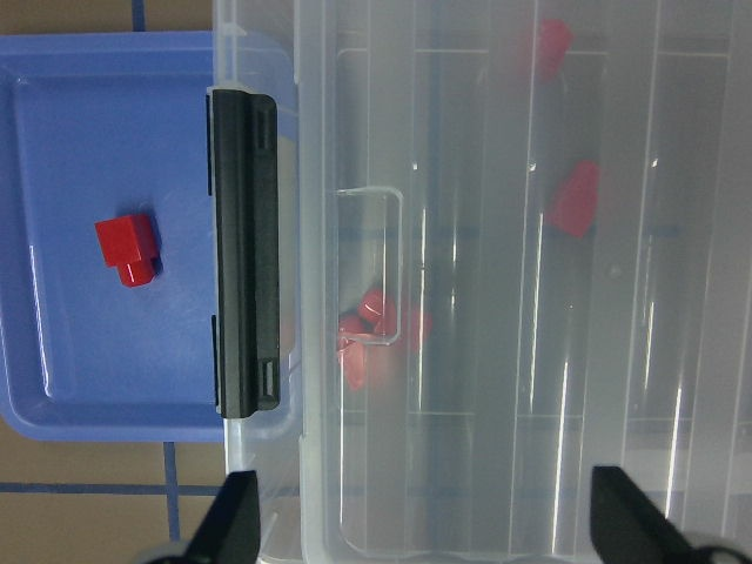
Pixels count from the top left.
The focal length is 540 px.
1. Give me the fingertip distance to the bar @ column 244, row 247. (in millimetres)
~175 millimetres.
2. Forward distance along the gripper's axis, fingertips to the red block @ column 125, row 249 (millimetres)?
~281 millimetres.
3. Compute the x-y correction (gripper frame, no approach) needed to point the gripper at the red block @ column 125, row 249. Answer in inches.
Left: 8.6 inches and up: 2.1 inches.
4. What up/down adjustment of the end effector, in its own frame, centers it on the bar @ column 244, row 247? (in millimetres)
Up: 62 millimetres.
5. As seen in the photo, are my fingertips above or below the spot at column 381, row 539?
Above.
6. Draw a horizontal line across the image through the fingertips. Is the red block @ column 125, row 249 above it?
Yes.
